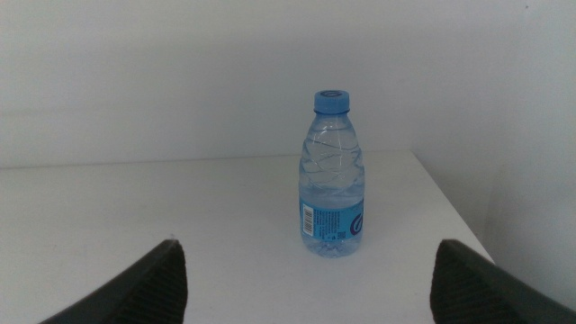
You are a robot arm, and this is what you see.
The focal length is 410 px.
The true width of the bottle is 64 mm.
